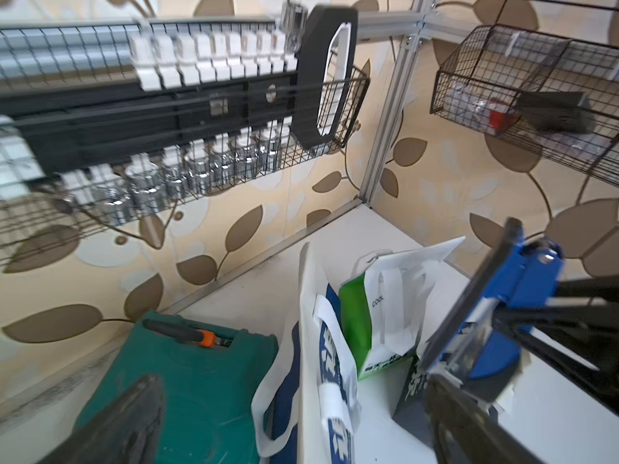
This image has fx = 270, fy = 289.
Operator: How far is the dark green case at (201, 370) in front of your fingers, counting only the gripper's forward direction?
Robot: Looking down the gripper's axis, the fingertips are behind the dark green case at (201, 370) by 8.2 in.
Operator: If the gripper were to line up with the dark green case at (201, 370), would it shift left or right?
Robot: Relative to the gripper, the dark green case at (201, 370) is on the left.
